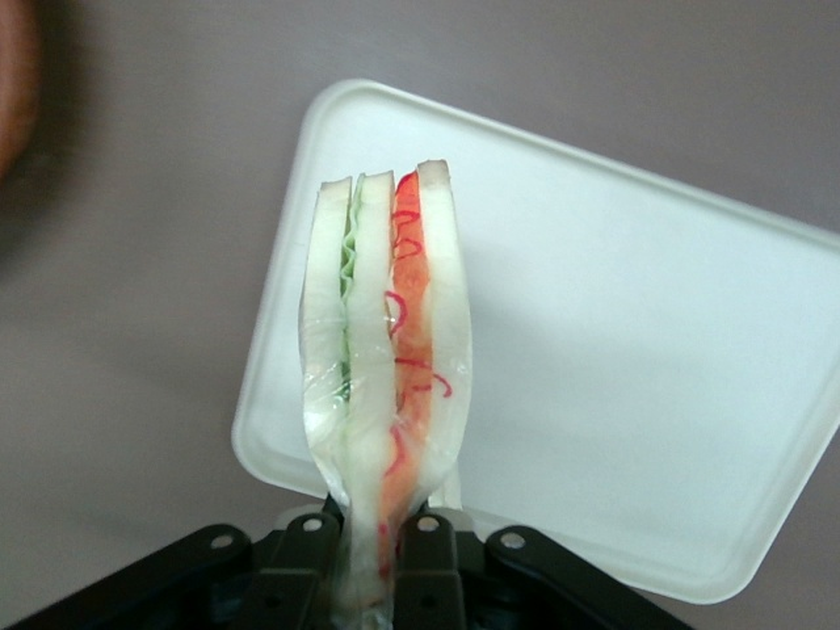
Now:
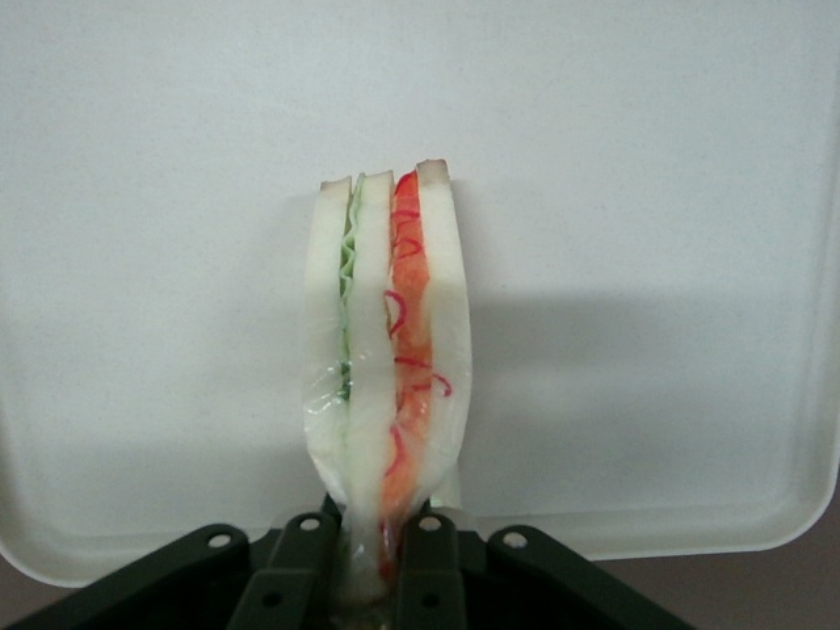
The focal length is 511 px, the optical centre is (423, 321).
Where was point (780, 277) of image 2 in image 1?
[767, 445]
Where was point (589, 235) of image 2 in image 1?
[667, 382]
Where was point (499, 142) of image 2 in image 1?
[637, 312]
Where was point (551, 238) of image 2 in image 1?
[644, 376]
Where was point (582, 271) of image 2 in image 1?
[654, 401]
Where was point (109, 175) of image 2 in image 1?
hidden
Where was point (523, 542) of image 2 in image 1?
on the gripper
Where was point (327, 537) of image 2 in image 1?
on the gripper
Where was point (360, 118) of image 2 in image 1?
[564, 270]
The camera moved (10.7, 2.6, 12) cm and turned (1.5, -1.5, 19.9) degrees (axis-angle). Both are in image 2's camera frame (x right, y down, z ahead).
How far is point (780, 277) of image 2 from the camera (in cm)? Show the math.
In image 1: (767, 445)
Lens distortion: small
Without the rotation = (767, 445) rotated by (-1.5, 1.5, -19.9) degrees = (813, 331)
Shift in y = 331 − 277 = 54 px
Pixels from centre = 331 − 321 = 10 px
Depth = (focal length × move down − pixels from centre × move ahead) / shift = (511 × 2.6 − 10 × 12) / 54 = (1328.6 − 120) / 54 = 1208.6 / 54 = 22.4 cm
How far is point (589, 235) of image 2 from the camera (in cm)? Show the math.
In image 1: (667, 382)
Lens distortion: small
Without the rotation = (667, 382) rotated by (-1.5, 1.5, -19.9) degrees = (692, 306)
Shift in x = 692 − 589 = 103 px
Pixels from centre = 692 − 423 = 269 px
Depth = (focal length × move right − pixels from centre × move ahead) / shift = (511 × 10.7 − 269 × 12) / 103 = (5467.7 − 3228) / 103 = 2239.7 / 103 = 21.7 cm
